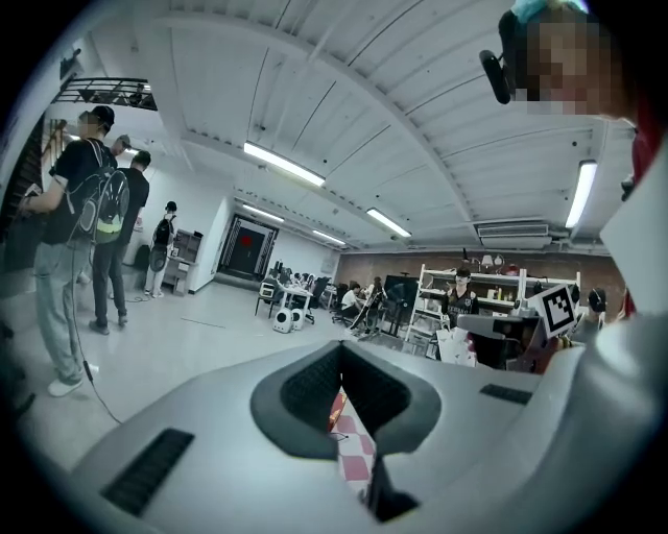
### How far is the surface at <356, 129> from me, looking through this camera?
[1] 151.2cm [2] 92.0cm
[1]

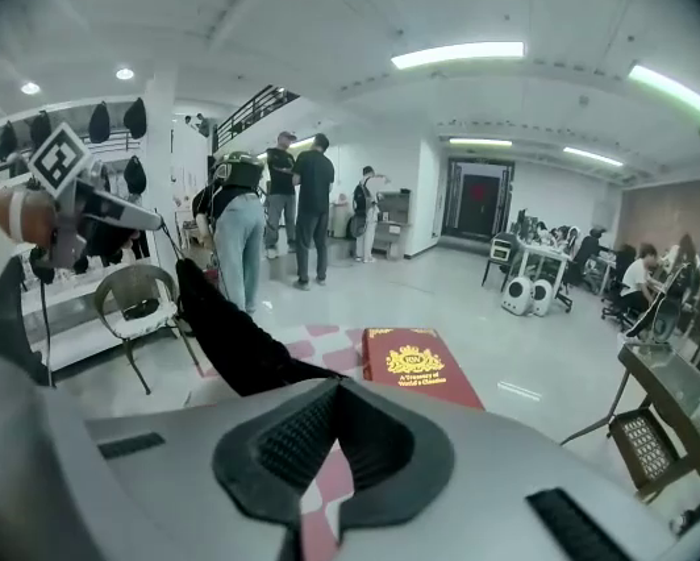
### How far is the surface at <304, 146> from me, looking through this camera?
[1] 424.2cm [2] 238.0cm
[1]

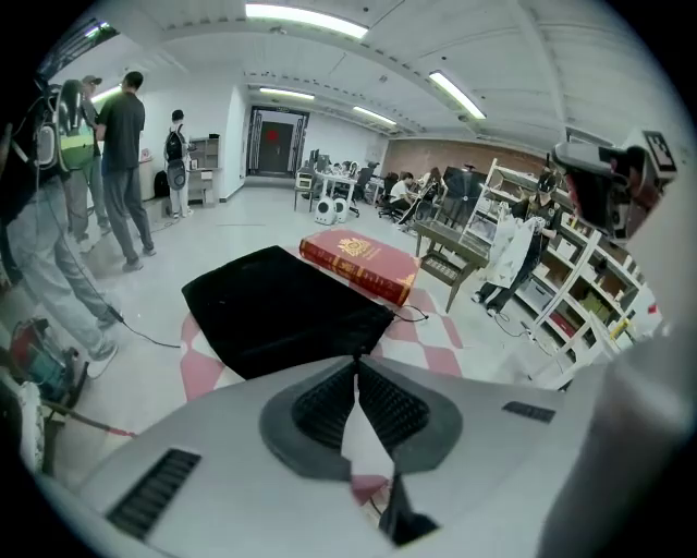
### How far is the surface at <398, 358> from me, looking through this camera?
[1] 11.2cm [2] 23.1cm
[2]

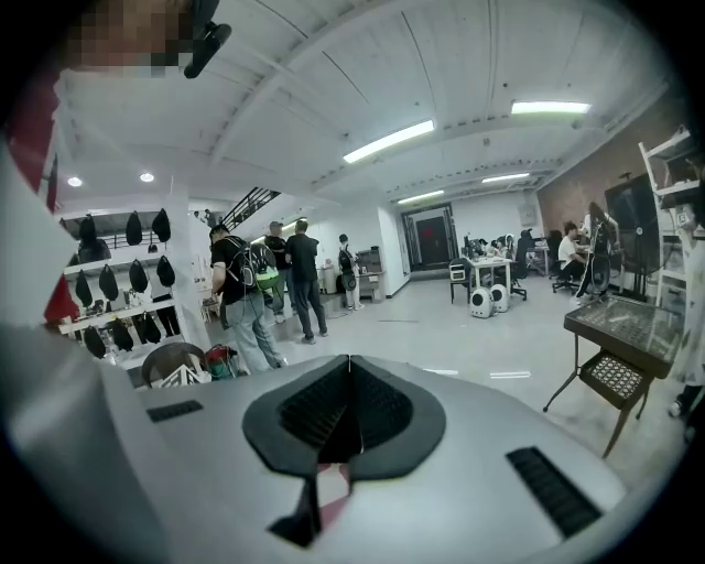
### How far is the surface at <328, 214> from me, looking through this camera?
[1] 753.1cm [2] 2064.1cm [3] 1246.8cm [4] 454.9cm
[4]

